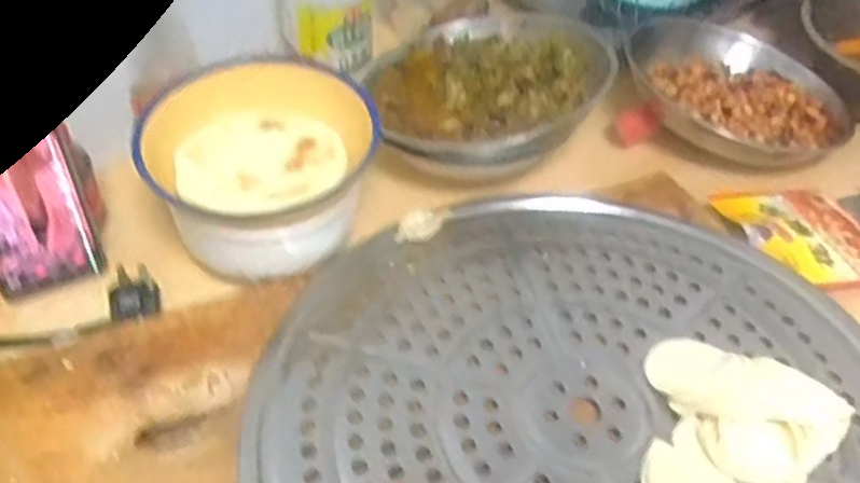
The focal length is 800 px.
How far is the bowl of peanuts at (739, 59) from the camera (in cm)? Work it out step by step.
Edge pixels: (625, 38), (839, 145)
Actual size ~ 22.8 cm
Size in pixels = sqrt((839 - 625)**2 + (145 - 38)**2) = 239 px
Distance from the camera = focal length * actual size / size in pixels = 800 * 22.8 / 239 = 76.3 cm
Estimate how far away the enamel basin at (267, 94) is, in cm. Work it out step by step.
Edge pixels: (130, 143), (380, 143)
Actual size ~ 18.9 cm
Size in pixels = 380 - 130 = 250 px
Distance from the camera = focal length * actual size / size in pixels = 800 * 18.9 / 250 = 60.5 cm
